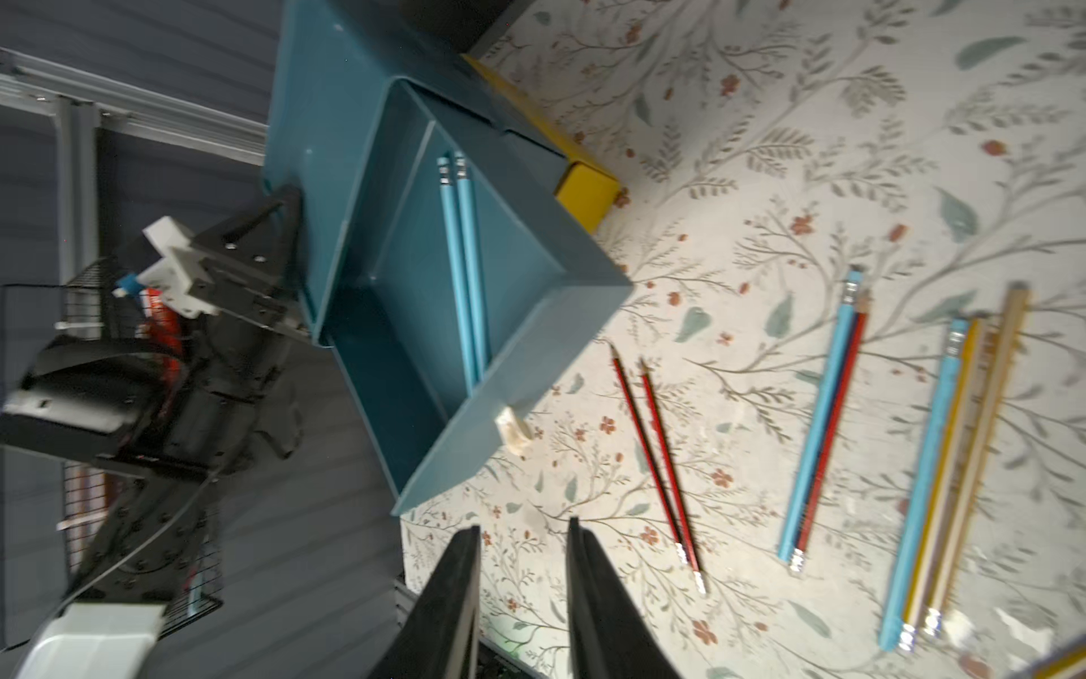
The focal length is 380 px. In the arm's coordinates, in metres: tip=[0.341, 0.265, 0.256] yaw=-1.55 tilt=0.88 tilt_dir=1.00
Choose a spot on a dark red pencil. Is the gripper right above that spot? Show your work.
Dark red pencil: pixel (865, 300)
Spot straight below the gripper: (774, 406)
Gap right in the picture ≈ 0.047 m
Gap up in the picture ≈ 0.068 m
Picture right, in the arm's axes = (cos(yaw), sin(yaw)) = (cos(-1.55), sin(-1.55)) = (0.021, -1.000)
Picture up, in the arm's axes = (-sin(yaw), cos(yaw)) = (1.000, 0.021)
Move = gap right × picture right + gap up × picture up = 0.047 × (0.021, -1.000) + 0.068 × (1.000, 0.021) = (0.069, -0.046) m
Target = tip + move = (0.341, 0.265) + (0.069, -0.046) = (0.410, 0.219) m
Distance to move = √(0.069² + (-0.046)²) = 0.083 m
Lined up (within 0.02 m)? 0.083 ≥ 0.02, so no
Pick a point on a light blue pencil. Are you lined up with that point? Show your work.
Light blue pencil: pixel (839, 345)
Spot straight below the gripper: (774, 406)
Gap right in the picture ≈ 0.036 m
Gap up in the picture ≈ 0.042 m
Picture right, in the arm's axes = (cos(yaw), sin(yaw)) = (cos(-1.55), sin(-1.55)) = (0.021, -1.000)
Picture up, in the arm's axes = (-sin(yaw), cos(yaw)) = (1.000, 0.021)
Move = gap right × picture right + gap up × picture up = 0.036 × (0.021, -1.000) + 0.042 × (1.000, 0.021) = (0.043, -0.035) m
Target = tip + move = (0.341, 0.265) + (0.043, -0.035) = (0.384, 0.230) m
Distance to move = √(0.043² + (-0.035)²) = 0.055 m
Lined up (within 0.02 m)? 0.055 ≥ 0.02, so no
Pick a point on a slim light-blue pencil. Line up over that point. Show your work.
Slim light-blue pencil: pixel (959, 326)
Spot straight below the gripper: (774, 406)
Gap right in the picture ≈ 0.086 m
Gap up in the picture ≈ 0.053 m
Picture right, in the arm's axes = (cos(yaw), sin(yaw)) = (cos(-1.55), sin(-1.55)) = (0.021, -1.000)
Picture up, in the arm's axes = (-sin(yaw), cos(yaw)) = (1.000, 0.021)
Move = gap right × picture right + gap up × picture up = 0.086 × (0.021, -1.000) + 0.053 × (1.000, 0.021) = (0.055, -0.085) m
Target = tip + move = (0.341, 0.265) + (0.055, -0.085) = (0.396, 0.180) m
Distance to move = √(0.055² + (-0.085)²) = 0.101 m
Lined up before the move (within 0.02 m)? 0.101 ≥ 0.02, so no
